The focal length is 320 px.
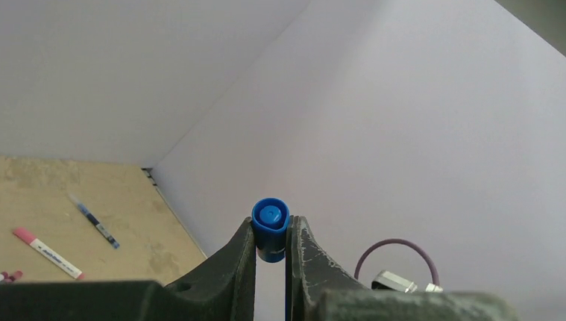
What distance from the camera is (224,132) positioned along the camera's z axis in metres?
0.907

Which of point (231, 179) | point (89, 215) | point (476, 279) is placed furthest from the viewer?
point (231, 179)

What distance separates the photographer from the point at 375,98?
782 mm

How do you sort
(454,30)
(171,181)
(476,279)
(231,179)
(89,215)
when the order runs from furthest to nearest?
(171,181)
(231,179)
(454,30)
(476,279)
(89,215)

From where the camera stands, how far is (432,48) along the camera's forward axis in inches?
29.51

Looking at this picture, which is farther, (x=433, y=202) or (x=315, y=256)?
(x=433, y=202)

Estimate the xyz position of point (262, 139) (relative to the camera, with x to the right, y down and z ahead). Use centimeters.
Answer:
(-5.3, -5.5, 86.7)

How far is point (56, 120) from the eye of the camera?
0.611 metres

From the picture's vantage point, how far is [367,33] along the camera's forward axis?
0.802 meters

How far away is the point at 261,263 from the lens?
84.2cm

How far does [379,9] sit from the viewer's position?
79.8 centimetres

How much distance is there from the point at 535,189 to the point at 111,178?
3.144ft

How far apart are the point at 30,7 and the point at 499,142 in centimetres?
86.9

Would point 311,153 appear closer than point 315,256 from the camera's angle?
No

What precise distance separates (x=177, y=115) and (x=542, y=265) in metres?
0.915

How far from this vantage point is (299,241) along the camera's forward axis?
11.6 centimetres

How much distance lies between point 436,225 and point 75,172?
0.806 metres

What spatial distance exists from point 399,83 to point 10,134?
79.3 cm

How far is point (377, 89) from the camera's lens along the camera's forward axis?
78.2 cm

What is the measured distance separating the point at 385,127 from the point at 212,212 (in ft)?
1.689

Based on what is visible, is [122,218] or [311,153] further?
[311,153]

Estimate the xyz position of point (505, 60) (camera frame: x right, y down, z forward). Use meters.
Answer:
(0.498, -0.225, 0.698)

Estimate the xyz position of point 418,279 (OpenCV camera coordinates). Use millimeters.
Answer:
(312, 273, 714)
